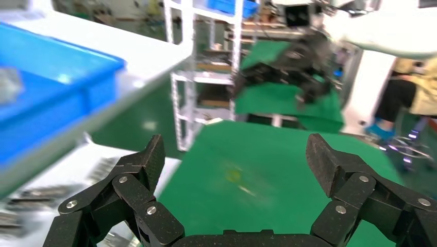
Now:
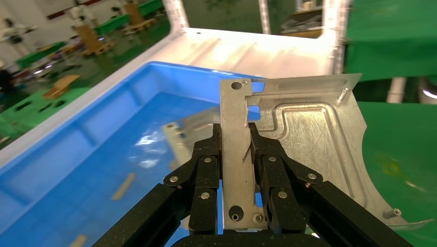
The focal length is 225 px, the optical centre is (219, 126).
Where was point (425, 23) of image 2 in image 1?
hidden
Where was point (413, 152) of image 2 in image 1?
[255, 163]
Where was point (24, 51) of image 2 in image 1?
out of view
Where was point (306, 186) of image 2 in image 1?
on the gripper
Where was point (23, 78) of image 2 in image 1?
out of view
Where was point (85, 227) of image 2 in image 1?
out of view
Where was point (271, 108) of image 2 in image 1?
out of view
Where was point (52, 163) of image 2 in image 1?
out of view
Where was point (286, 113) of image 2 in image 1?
out of view
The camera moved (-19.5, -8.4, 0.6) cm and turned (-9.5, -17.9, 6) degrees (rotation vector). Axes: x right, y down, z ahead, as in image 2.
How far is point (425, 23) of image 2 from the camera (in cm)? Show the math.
Match in image 1: hidden, so can't triangulate
Depth ≈ 98.6 cm
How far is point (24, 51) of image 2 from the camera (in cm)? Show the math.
Match in image 1: out of view, so can't triangulate
Depth ≈ 314.6 cm
